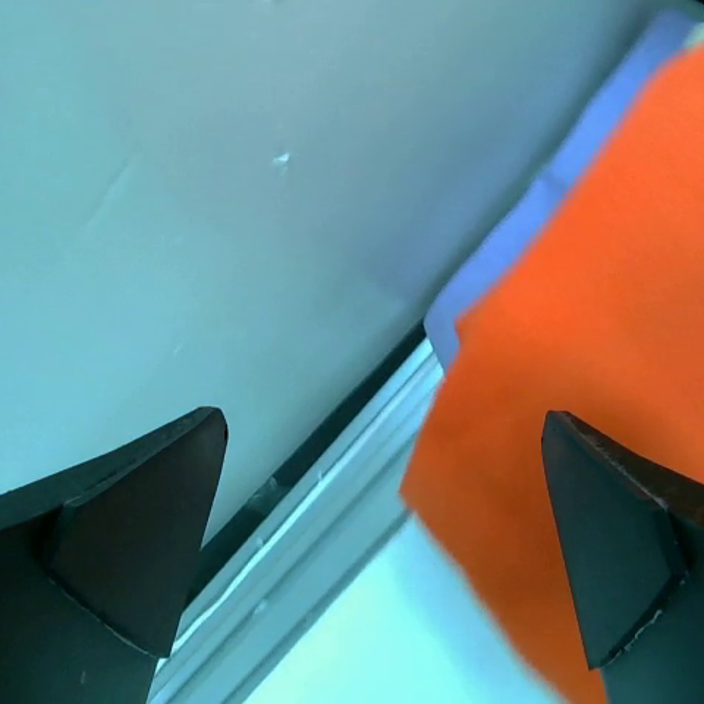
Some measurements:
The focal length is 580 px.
> How far laterally do the gripper fingers have to travel to be aligned with the orange cloth located at (694, 307)? Roughly is fine.
Something like 4 in right.
